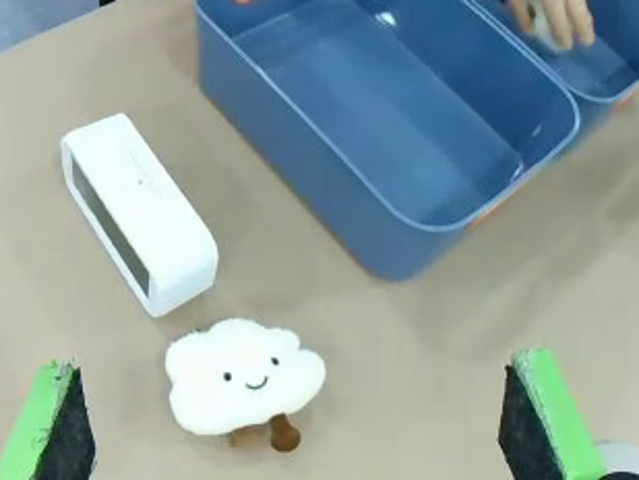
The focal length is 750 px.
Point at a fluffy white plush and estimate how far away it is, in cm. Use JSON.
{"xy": [240, 373], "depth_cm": 45.0}
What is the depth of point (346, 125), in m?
0.62
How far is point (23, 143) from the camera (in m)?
0.56
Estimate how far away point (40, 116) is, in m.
0.58
